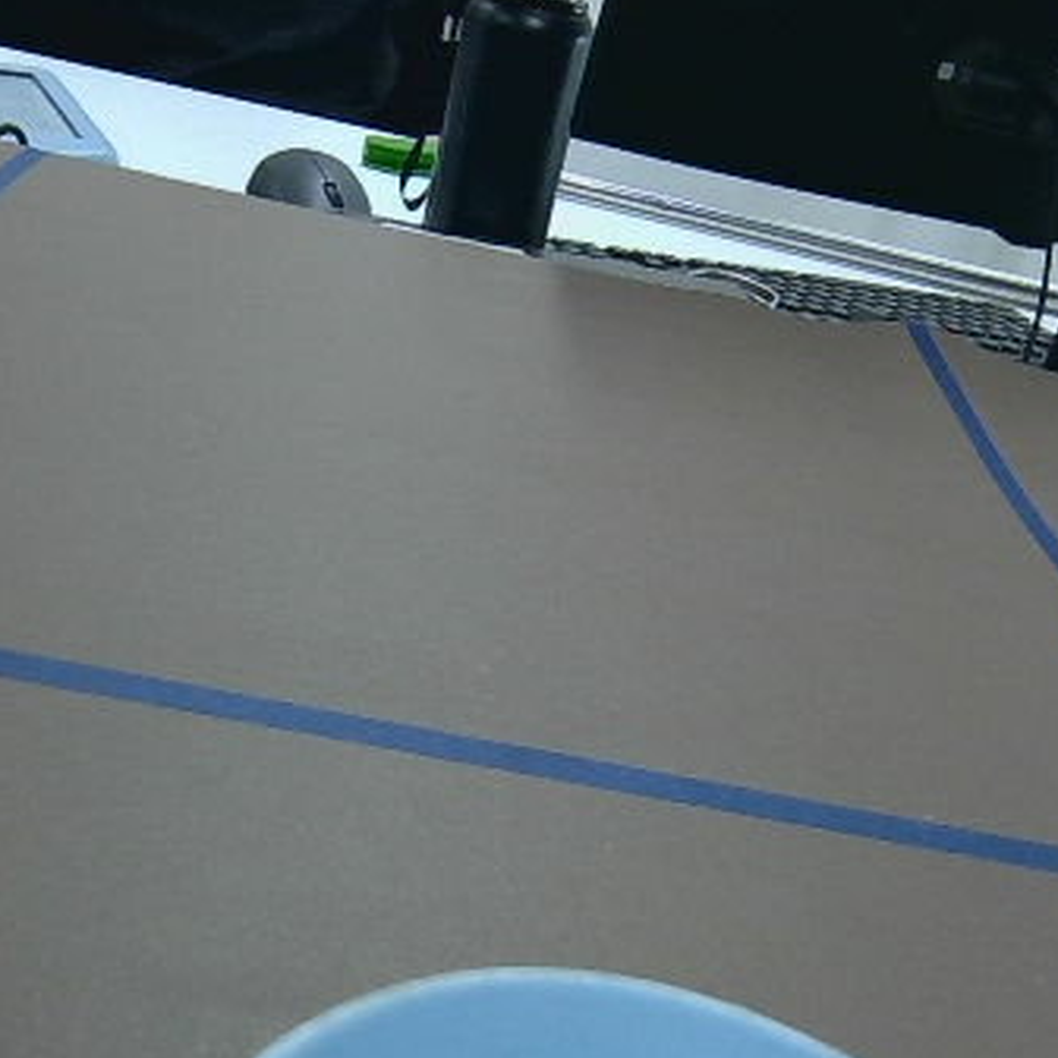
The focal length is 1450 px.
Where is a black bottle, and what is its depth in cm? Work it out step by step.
Pixel: (524, 36)
Endpoints: (450, 84), (570, 108)
Size in pixels = √((570 - 450)² + (108 - 84)²) = 122 px
Real size ≈ 6.4 cm
Depth = focal length × real size / size in pixels = 1450 × 6.4 / 122 = 76.1 cm
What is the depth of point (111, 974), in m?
0.241
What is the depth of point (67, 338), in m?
0.457
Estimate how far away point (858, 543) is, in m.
0.452
